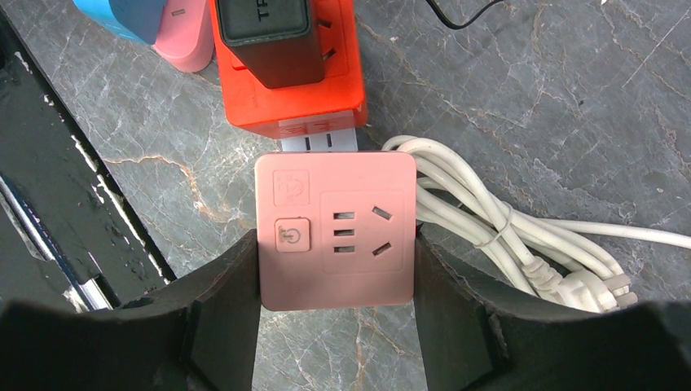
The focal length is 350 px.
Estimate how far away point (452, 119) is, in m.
0.224
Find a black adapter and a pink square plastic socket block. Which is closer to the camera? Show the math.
Black adapter: pixel (267, 28), depth ≈ 9.6 cm
Pink square plastic socket block: pixel (336, 195), depth ≈ 12.7 cm
Depths: 9.6 < 12.7
Closer to the camera: black adapter
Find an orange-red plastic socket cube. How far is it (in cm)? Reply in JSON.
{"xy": [318, 107], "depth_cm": 14.4}
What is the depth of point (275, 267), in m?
0.127
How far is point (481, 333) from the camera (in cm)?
7.3
